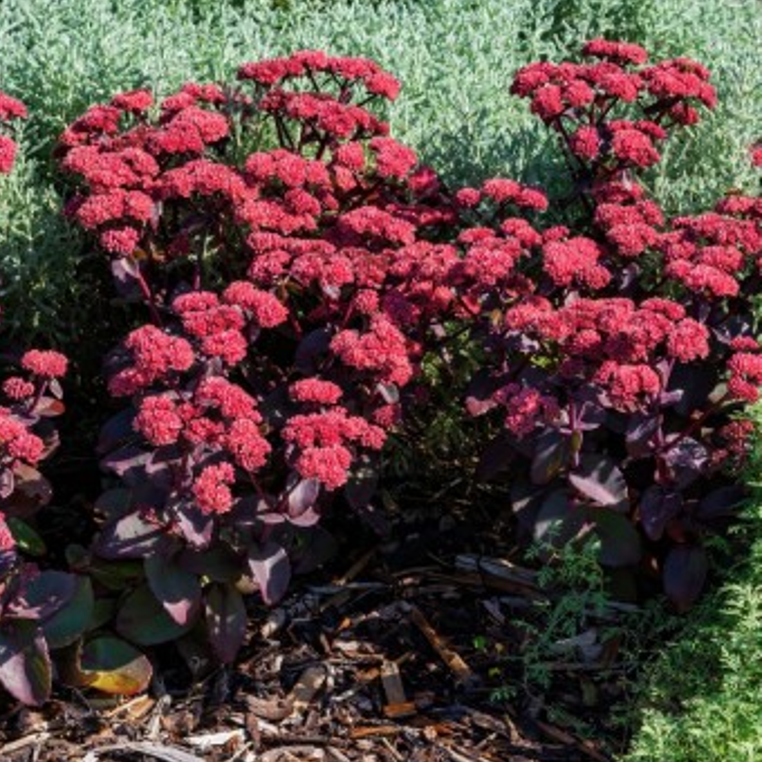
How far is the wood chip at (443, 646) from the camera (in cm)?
336.9
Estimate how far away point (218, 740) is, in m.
3.197
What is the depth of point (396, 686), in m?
3.283
